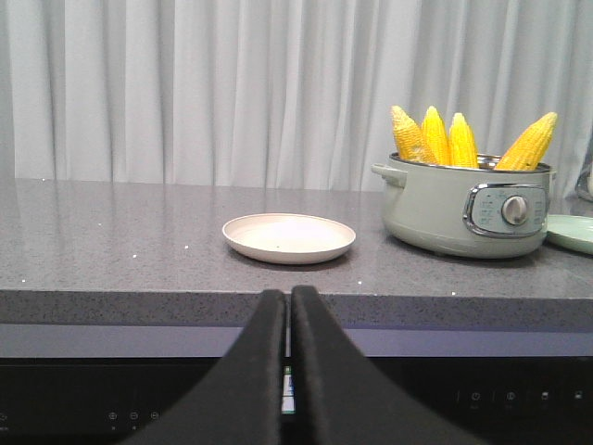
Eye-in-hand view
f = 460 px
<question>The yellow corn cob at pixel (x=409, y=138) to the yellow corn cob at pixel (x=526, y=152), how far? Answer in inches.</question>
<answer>7 inches</answer>
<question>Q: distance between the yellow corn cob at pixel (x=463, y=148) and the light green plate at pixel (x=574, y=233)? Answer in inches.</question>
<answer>Best guess: 10 inches.</answer>
